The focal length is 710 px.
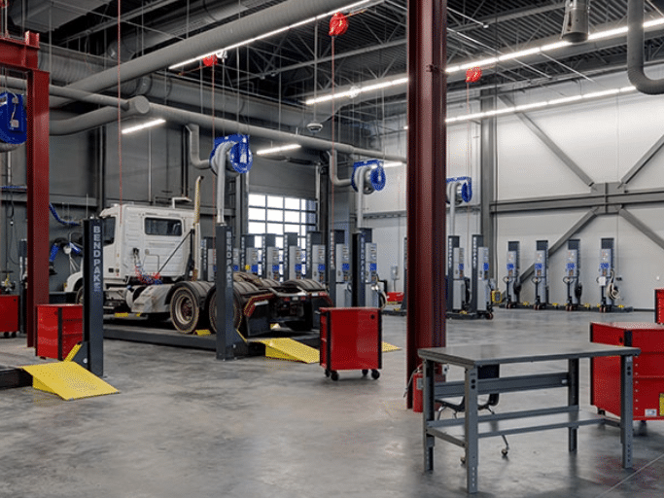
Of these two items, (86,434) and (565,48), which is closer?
(86,434)

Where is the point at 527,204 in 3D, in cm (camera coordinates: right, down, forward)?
(658, -153, 2424)

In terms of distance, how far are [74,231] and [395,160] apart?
33.9 ft

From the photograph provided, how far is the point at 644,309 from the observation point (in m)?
21.9

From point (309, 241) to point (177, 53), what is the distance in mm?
8026

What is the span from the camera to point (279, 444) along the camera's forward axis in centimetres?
583

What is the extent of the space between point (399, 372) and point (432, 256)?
298cm

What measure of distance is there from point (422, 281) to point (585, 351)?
224cm

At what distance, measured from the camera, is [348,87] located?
22252mm

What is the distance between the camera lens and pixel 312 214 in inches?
1120

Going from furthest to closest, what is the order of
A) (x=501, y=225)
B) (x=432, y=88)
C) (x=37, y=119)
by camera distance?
(x=501, y=225), (x=37, y=119), (x=432, y=88)

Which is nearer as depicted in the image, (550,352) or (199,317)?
(550,352)

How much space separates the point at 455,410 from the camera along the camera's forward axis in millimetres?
5824

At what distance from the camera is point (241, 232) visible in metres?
18.7

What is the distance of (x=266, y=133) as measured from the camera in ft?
64.8

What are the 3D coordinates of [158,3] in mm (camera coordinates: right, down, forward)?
(-3856, -5465, 15224)

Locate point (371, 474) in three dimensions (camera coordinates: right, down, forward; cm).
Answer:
(27, 155, 505)

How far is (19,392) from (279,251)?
46.0 ft

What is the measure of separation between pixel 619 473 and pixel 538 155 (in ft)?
66.1

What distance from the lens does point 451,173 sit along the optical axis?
26425 mm

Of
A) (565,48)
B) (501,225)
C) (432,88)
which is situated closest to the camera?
(432,88)

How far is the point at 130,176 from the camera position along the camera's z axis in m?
21.5
